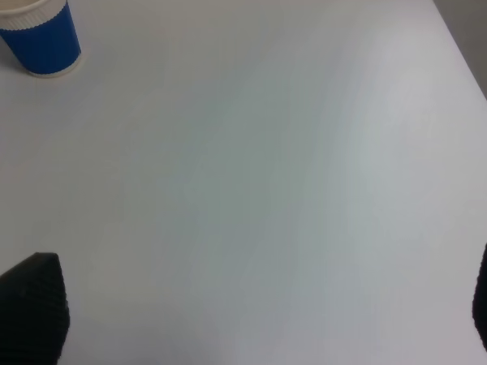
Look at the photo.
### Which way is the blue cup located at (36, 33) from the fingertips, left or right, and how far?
Around 19.6 cm to the left.

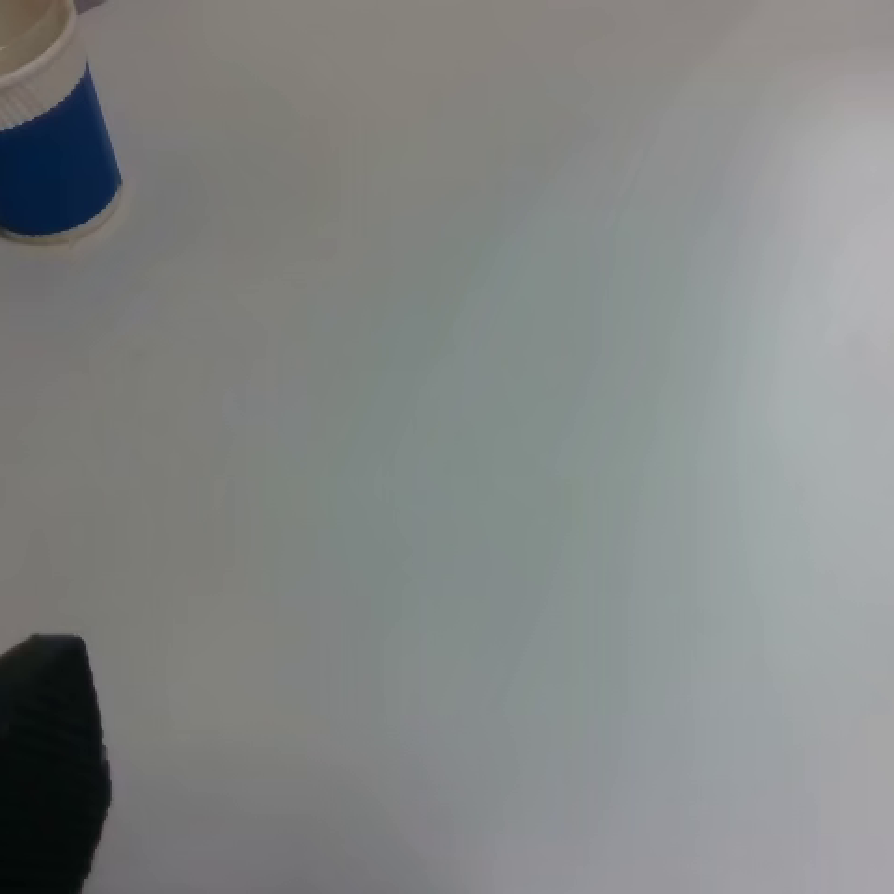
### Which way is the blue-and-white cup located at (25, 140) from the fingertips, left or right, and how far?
Around 19.9 cm to the left.

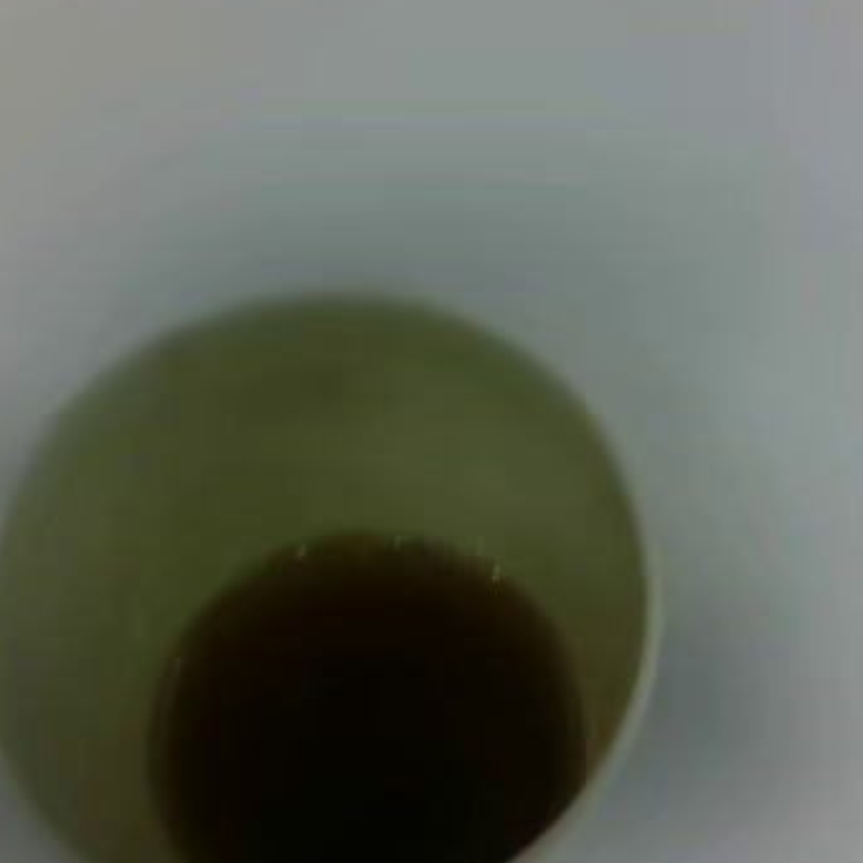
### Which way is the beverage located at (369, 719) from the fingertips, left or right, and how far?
Around 1.2 cm to the left.

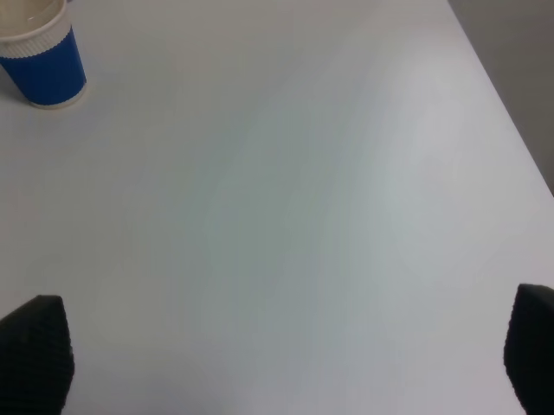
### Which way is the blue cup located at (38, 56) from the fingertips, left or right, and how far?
Around 19.4 cm to the left.

